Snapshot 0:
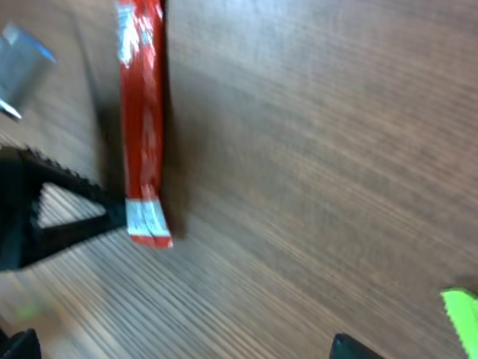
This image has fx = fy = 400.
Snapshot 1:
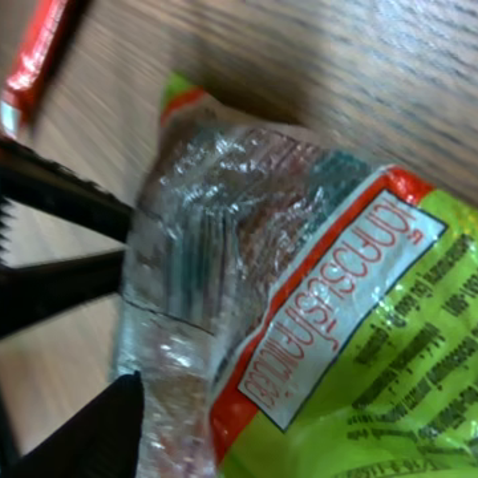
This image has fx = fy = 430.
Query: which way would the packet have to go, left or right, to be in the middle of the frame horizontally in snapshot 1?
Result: Left.
